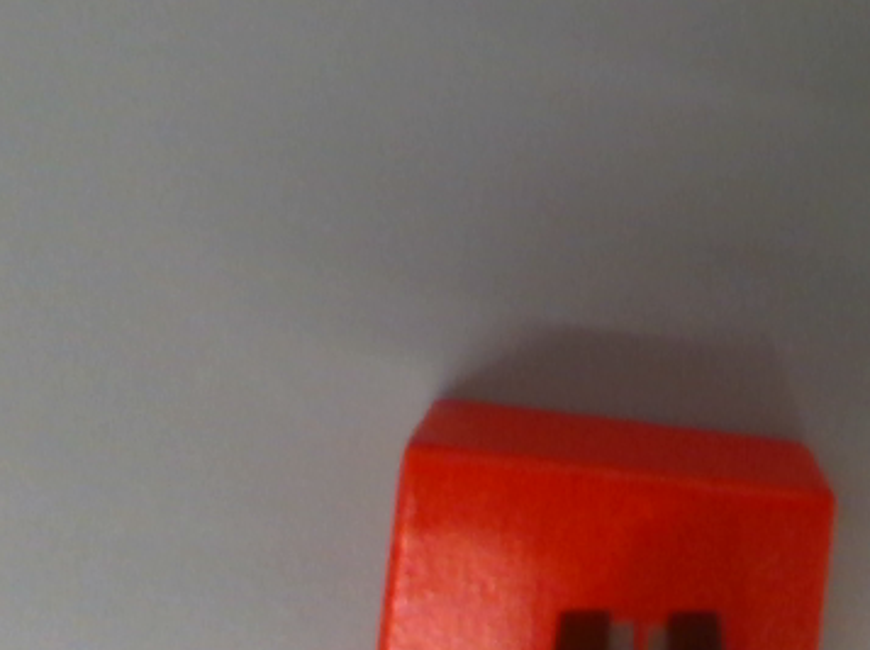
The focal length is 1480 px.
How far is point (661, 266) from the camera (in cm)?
16.6
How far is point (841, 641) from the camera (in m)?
0.170
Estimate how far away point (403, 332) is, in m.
0.166
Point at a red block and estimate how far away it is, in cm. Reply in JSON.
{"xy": [603, 566], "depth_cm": 14.9}
